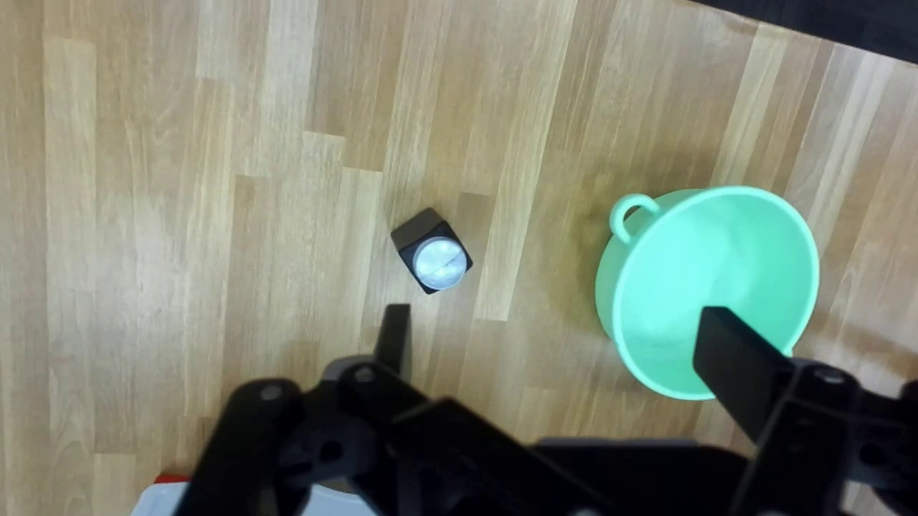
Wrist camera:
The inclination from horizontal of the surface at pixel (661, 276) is 5 degrees.
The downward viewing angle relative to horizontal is 71 degrees.
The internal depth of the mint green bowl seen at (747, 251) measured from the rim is 2.3 inches.
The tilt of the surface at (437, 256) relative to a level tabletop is 10 degrees.
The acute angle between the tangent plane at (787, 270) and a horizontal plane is 74 degrees.
